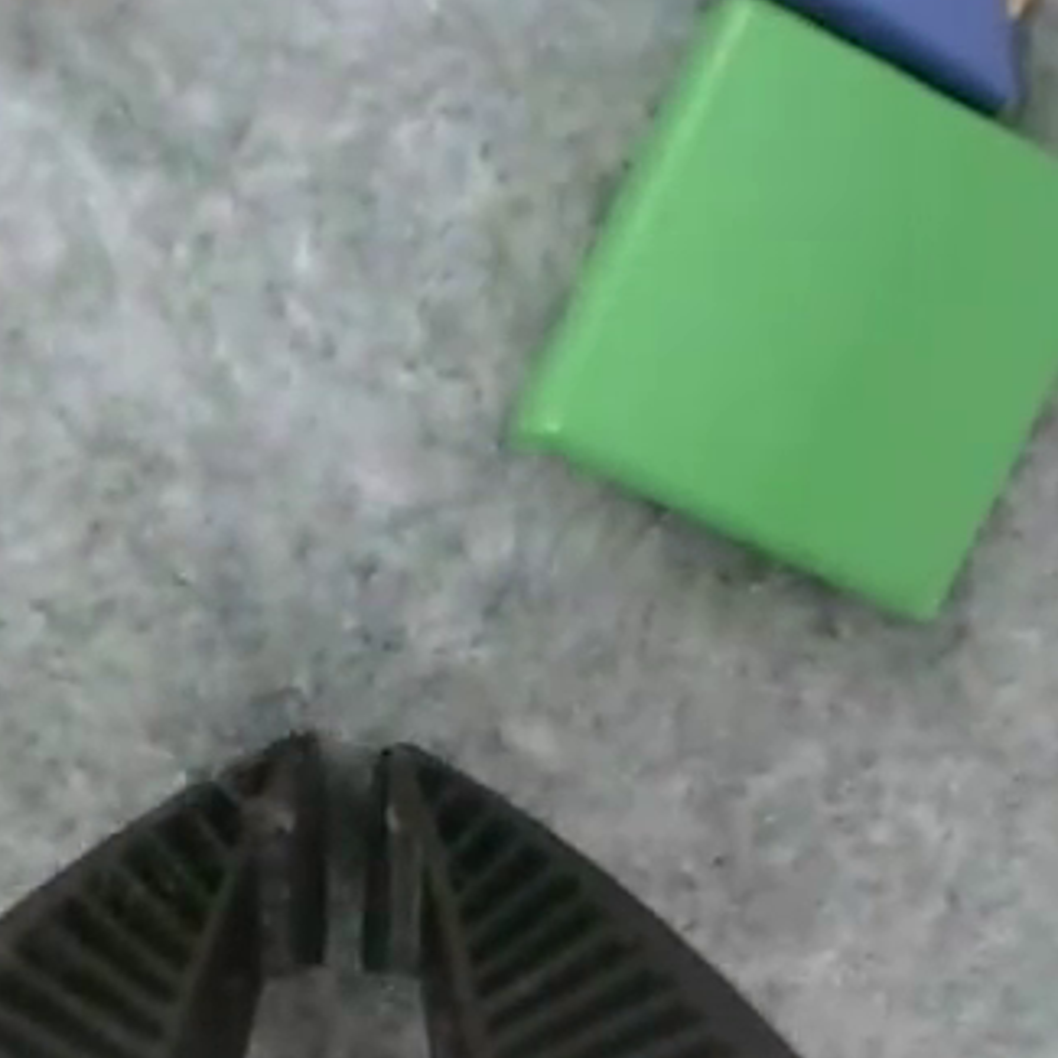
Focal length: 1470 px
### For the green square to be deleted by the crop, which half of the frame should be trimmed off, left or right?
right

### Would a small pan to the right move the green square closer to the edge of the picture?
no

